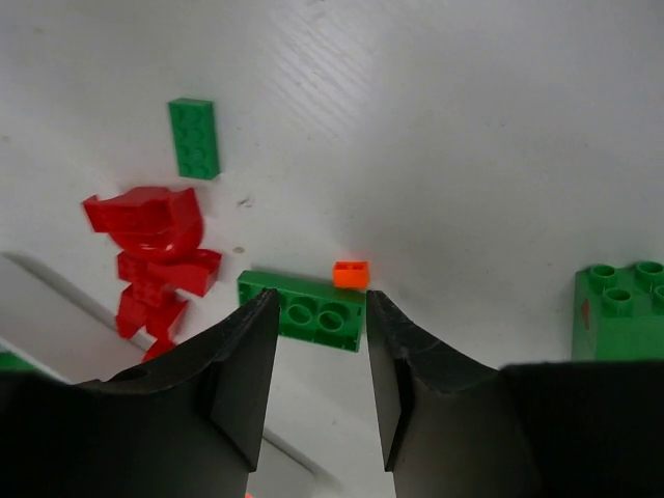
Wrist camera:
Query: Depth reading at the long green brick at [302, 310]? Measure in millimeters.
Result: 205 millimeters
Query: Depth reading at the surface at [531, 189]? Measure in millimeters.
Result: 157 millimeters
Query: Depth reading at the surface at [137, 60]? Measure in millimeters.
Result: 166 millimeters
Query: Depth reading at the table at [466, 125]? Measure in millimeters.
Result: 151 millimeters
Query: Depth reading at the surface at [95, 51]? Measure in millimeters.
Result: 167 millimeters
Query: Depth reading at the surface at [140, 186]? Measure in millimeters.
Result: 198 millimeters
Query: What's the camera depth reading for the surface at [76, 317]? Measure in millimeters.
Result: 246 millimeters
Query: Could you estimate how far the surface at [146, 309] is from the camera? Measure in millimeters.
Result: 220 millimeters
